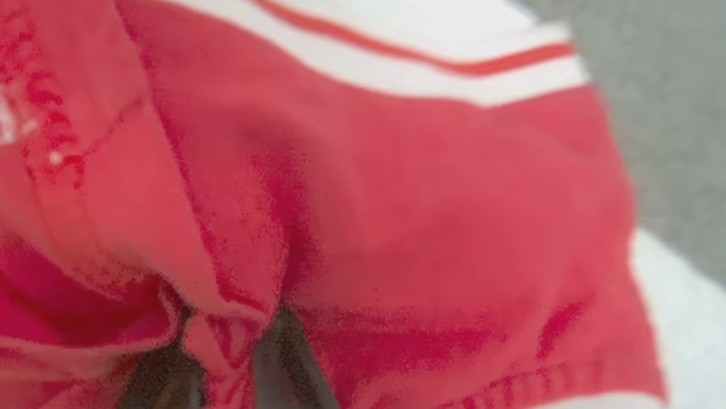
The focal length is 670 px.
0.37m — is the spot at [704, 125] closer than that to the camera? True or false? true
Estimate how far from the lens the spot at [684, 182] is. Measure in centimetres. Roughly 19.2cm.
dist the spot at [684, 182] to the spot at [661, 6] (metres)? That's roughly 0.046m.
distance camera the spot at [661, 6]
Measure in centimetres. Roughly 19.3cm.
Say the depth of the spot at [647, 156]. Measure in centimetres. Roughly 18.9cm from the viewpoint.
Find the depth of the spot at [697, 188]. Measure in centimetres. It's roughly 19.3cm from the lens.
